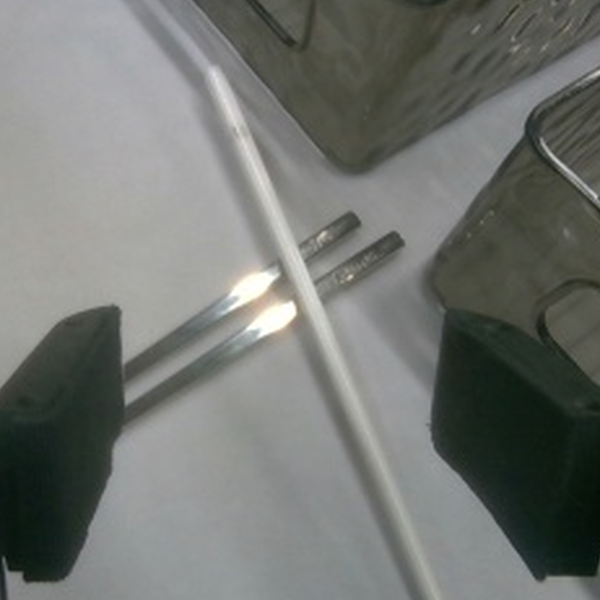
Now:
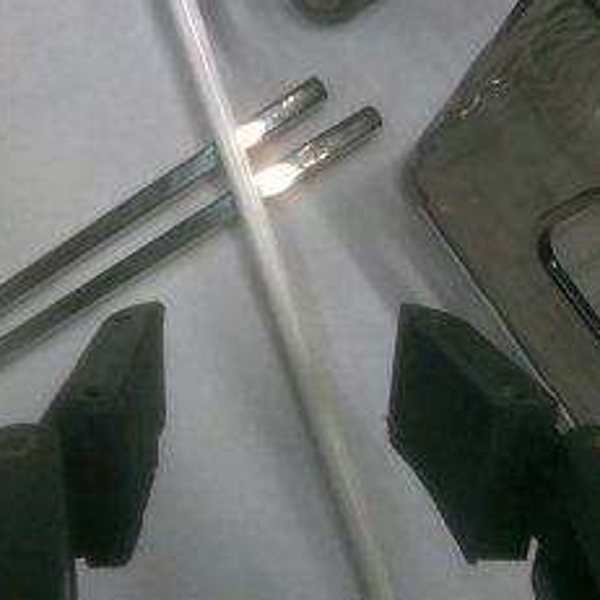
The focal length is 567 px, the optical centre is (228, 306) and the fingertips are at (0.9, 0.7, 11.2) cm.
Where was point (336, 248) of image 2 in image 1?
[377, 339]
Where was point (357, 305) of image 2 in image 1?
[397, 383]
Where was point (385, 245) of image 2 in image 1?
[414, 335]
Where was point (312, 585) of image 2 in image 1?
out of view
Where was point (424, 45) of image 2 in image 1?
[430, 188]
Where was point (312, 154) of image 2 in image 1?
[353, 268]
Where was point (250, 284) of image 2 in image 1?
[311, 368]
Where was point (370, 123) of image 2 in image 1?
[395, 243]
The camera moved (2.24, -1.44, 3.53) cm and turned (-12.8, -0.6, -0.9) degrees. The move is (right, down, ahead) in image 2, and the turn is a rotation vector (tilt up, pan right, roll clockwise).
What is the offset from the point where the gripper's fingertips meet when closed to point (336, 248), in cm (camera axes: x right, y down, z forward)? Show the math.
In image 1: (377, 339)
Lens distortion: small
Corrected for the turn = (377, 339) rotated by (12.8, 0.6, 0.9) degrees = (386, 214)
Disparity in x = 386 − 336 = 50 px
Pixels from centre = 386 − 228 = 158 px
Depth = (focal length × move right − pixels from centre × move ahead) ÷ disparity = (567 × 2.24 − 158 × 3.53) ÷ 50 = (1270.08 − 557.74) ÷ 50 = 712.34 ÷ 50 = 14.2 cm
Right of the camera = (x − centre x) × depth ÷ focal length = (336 − 228) × 14.2 ÷ 567 = 2.7 cm
Down from the camera = (y − centre y) × depth ÷ focal length = (248 − 306) × 14.2 ÷ 567 = -1.5 cm
Offset = (right, down, depth) − fingertips = (2.7, -1.5, 14.2) − (0.9, 0.7, 11.2) = (1.8, -2.2, 3.0) cm
Between the fingers? no
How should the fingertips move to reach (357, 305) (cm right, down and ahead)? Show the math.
In image 1: (397, 383)
Lens distortion: small
Corrected for the turn = (397, 383) rotated by (12.8, 0.6, 0.9) degrees = (402, 258)
Disparity in y = 258 − 305 = -47 px
Pixels from centre = 258 − 306 = -48 px
Depth = (focal length × move down − pixels from centre × move ahead) ÷ disparity = (567 × (-1.44) − (-48) × 3.53) ÷ (-47) = (-816.48 − (-169.44)) ÷ (-47) = -647.04 ÷ (-47) = 13.8 cm
Right of the camera = (x − centre x) × depth ÷ focal length = (357 − 228) × 13.8 ÷ 567 = 3.1 cm
Down from the camera = (y − centre y) × depth ÷ focal length = (305 − 306) × 13.8 ÷ 567 = 0.0 cm
Offset = (right, down, depth) − fingertips = (3.1, 0.0, 13.8) − (0.9, 0.7, 11.2) = (2.2, -0.7, 2.6) cm
Between the fingers? no
